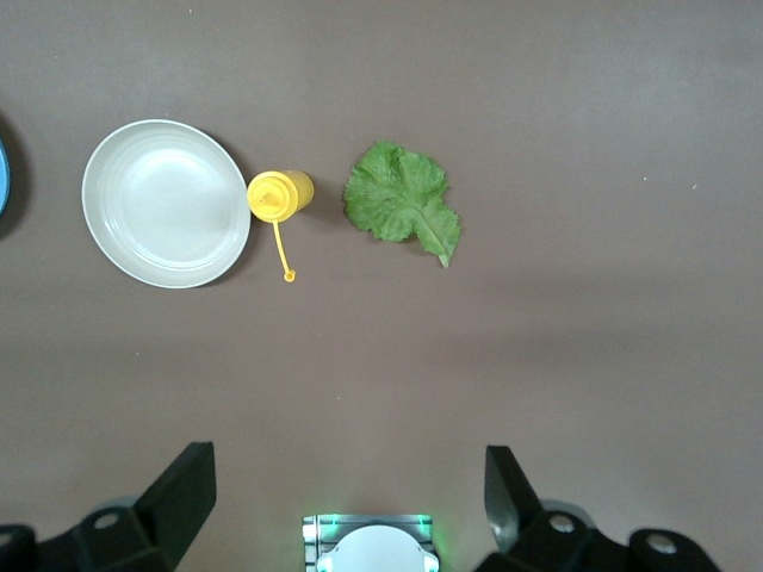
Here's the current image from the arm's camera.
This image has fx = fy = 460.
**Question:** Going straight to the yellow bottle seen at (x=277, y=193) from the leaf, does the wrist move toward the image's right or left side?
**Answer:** left

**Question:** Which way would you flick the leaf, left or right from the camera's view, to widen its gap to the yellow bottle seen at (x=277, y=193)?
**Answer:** right

